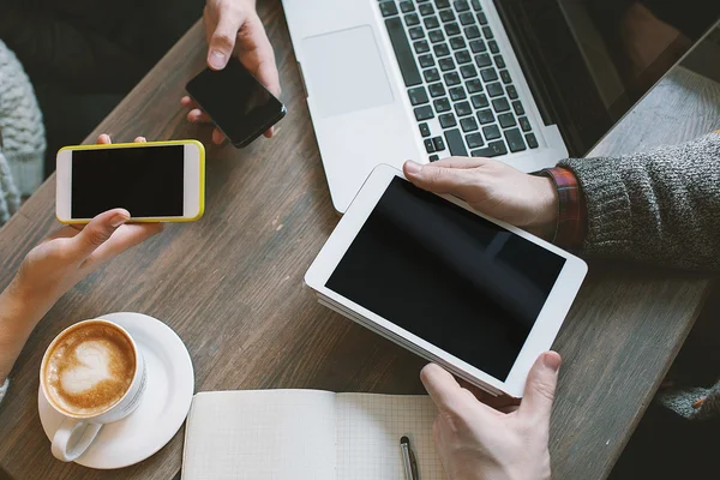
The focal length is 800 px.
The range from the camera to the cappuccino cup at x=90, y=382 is 652 millimeters.
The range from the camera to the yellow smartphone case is 711 millimeters.
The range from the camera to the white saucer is 693 millimeters.
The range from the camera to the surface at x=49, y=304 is 714 millimeters.
